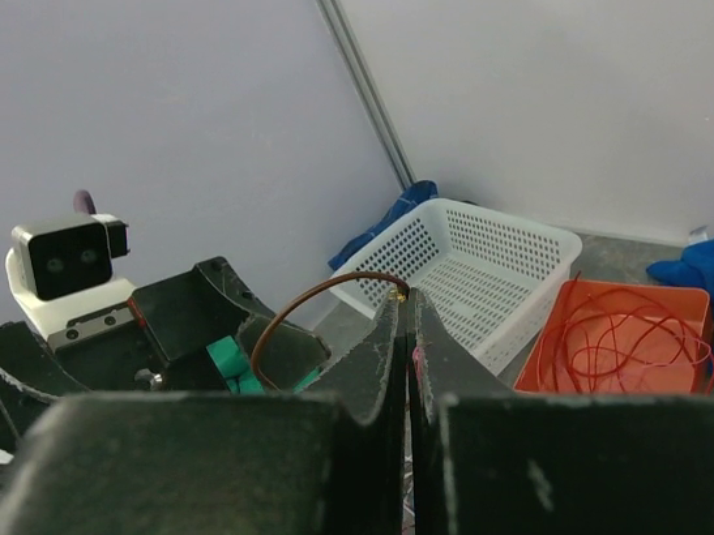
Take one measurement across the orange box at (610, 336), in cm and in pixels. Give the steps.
Actual span ≈ 19.1 cm
Edges: (539, 336), (710, 336)
Apparent span = 710 - 539 = 171 px
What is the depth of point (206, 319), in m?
0.308
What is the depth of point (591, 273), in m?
0.784
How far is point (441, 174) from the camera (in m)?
1.062
